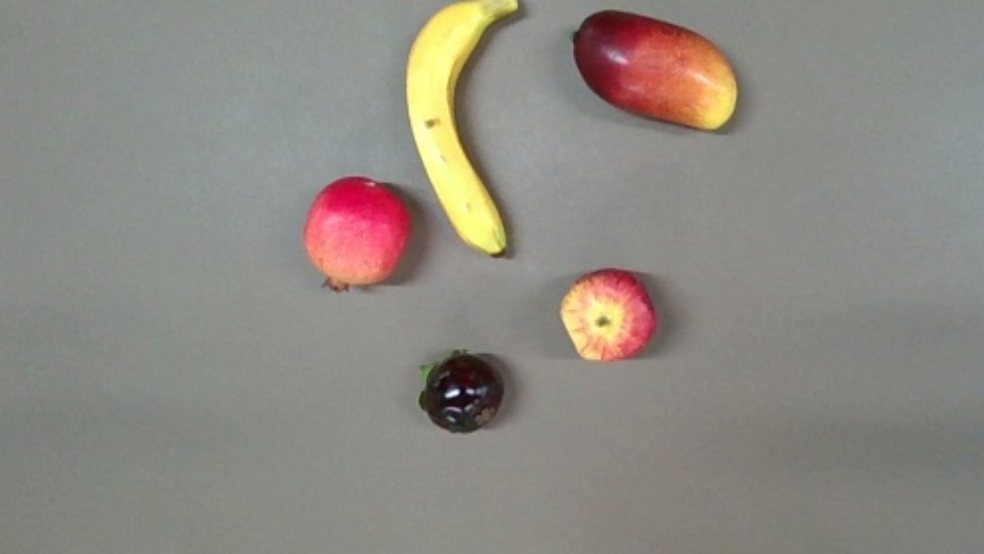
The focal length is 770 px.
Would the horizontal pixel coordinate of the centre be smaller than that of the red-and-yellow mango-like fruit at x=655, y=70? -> yes
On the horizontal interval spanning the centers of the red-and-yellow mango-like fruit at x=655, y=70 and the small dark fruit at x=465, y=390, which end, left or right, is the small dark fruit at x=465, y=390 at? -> left
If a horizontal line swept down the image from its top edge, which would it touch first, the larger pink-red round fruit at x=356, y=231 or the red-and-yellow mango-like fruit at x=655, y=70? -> the red-and-yellow mango-like fruit
